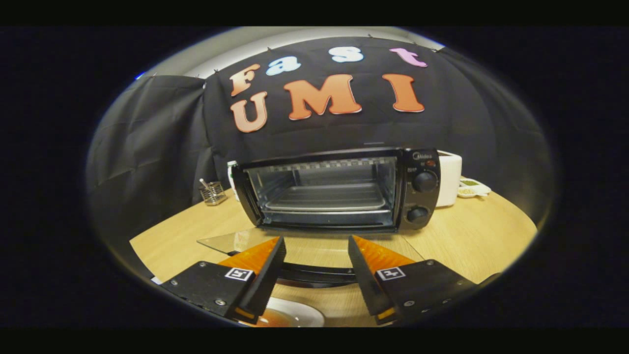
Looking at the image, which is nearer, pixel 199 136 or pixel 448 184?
pixel 448 184

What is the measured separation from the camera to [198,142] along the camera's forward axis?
89.2 cm

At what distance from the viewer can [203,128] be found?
89.8 centimetres

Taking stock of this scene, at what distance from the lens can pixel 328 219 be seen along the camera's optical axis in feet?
0.92

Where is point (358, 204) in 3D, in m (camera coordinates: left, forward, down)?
(-0.071, 0.276, 0.042)

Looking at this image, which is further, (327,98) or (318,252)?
(327,98)

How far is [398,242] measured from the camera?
0.23 metres

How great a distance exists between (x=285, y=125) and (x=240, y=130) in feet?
1.13

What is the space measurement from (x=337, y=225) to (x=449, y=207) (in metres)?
0.28

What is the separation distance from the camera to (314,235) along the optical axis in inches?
11.91

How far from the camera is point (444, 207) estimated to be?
0.29 m

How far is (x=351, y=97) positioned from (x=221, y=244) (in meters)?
0.82

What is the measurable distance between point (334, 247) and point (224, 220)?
1.213ft

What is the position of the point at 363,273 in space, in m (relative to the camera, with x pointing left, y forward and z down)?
(-0.029, 0.087, 0.067)

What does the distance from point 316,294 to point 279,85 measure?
0.99m

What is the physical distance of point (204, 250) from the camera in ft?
0.87

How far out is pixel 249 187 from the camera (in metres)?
0.28

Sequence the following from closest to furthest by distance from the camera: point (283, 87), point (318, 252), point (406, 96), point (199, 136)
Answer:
1. point (318, 252)
2. point (406, 96)
3. point (283, 87)
4. point (199, 136)

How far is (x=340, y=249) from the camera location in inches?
9.84

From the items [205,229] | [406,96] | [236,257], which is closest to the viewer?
[236,257]

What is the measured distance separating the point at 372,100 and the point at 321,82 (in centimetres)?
27.6

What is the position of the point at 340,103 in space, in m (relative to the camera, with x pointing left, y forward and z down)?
(-0.106, 0.686, -0.441)
